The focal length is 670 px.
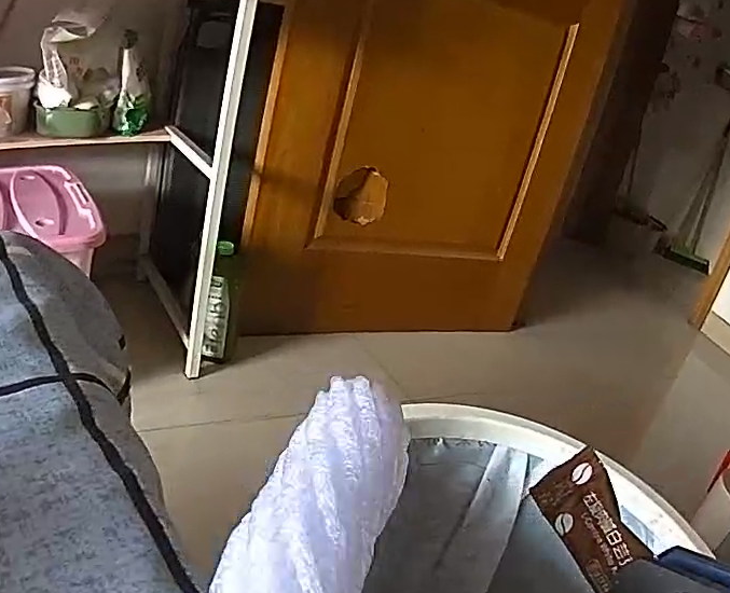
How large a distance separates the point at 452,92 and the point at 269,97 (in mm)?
377

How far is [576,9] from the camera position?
1.34 m

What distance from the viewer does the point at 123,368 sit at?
49.2 cm

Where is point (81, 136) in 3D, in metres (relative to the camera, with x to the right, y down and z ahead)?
(-0.502, -0.319, 1.126)

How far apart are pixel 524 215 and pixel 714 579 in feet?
4.77

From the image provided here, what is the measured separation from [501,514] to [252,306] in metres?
1.02

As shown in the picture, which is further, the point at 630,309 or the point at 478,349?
the point at 630,309

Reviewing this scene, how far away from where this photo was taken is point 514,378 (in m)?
1.54

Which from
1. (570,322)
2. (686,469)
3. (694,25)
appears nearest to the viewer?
(686,469)

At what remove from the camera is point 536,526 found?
0.36m

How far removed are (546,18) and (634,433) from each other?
0.97 metres

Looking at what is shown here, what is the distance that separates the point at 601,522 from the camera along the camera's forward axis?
7.35 inches

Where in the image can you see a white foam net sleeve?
(293, 565)

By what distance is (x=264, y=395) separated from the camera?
120.6 centimetres

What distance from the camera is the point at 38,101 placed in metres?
1.09

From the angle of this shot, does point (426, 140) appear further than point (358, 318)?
No

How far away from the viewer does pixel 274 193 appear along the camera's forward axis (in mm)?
1250

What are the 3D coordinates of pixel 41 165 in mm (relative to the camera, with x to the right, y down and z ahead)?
(-588, -276, 1134)
